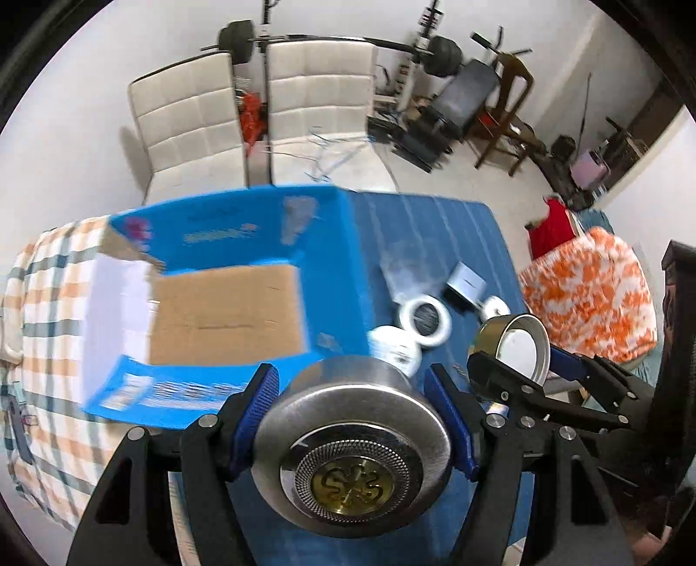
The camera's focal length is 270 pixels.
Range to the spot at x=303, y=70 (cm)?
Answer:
67.2 cm
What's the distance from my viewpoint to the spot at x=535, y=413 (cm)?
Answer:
9.1 cm
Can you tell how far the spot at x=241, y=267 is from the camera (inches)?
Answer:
14.3 in
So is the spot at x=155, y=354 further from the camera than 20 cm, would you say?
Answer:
yes
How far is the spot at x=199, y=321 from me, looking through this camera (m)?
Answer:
0.327 m
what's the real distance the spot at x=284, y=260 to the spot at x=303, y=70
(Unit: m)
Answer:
0.798 m
